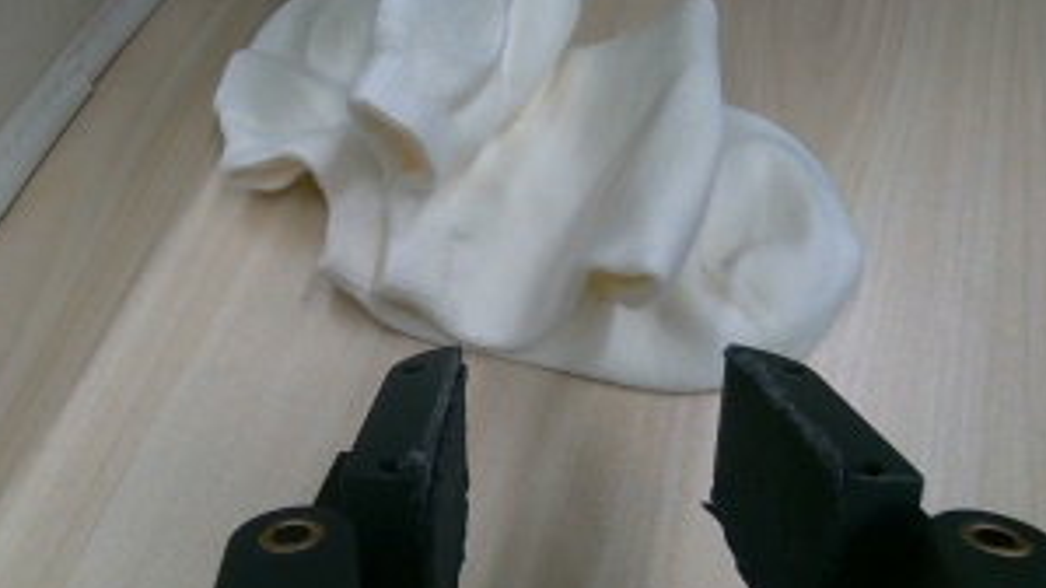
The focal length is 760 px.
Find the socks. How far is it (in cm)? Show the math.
Position in the image: (557, 201)
Edges: (221, 80), (849, 222)
Size in the image = sqrt((849 - 221)^2 + (222 - 80)^2) = 644 px
Physical size ≈ 15.1 cm
Distance = focal length * physical size / size in the image = 760 * 15.1 / 644 = 17.8 cm
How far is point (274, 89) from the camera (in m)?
0.180
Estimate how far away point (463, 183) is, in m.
0.181
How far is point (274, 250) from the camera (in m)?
0.173
